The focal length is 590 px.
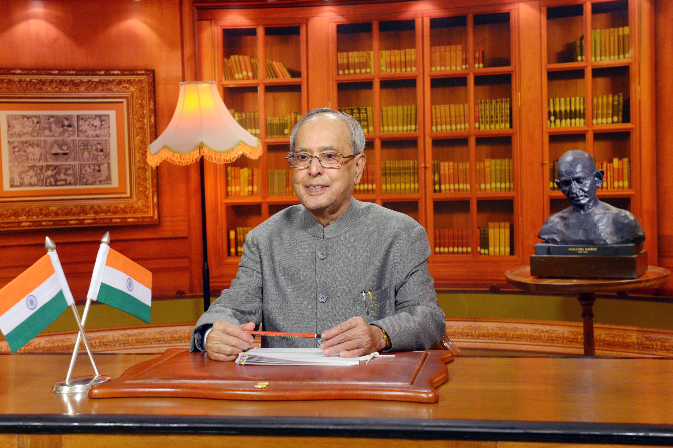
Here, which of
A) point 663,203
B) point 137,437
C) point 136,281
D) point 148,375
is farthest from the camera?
point 663,203

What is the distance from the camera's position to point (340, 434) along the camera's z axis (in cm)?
104

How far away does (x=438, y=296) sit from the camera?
4406 mm

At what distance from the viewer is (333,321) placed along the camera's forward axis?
1.75 metres

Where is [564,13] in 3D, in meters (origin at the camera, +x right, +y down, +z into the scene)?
(1.73, -1.60, 4.46)

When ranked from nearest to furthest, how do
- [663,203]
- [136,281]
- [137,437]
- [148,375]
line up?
[137,437] < [148,375] < [136,281] < [663,203]

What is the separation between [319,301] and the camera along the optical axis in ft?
5.77

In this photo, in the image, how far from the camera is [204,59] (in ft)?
15.4

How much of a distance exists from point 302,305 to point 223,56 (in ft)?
11.4

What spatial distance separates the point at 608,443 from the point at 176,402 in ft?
2.64

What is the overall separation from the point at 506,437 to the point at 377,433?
0.73 ft

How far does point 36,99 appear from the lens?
4406mm

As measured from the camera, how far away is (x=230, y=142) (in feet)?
12.4

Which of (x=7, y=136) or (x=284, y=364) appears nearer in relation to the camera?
(x=284, y=364)

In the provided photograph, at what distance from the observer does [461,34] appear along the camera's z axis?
468cm

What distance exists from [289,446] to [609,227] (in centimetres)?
268

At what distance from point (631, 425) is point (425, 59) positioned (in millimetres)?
3870

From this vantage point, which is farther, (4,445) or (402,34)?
(402,34)

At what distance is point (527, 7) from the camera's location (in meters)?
4.37

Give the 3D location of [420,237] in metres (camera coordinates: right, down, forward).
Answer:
(0.26, 0.04, 1.82)

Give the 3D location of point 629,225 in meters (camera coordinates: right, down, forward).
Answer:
(1.59, 0.01, 3.18)

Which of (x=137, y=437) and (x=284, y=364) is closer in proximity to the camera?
(x=137, y=437)

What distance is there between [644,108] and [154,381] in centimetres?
404
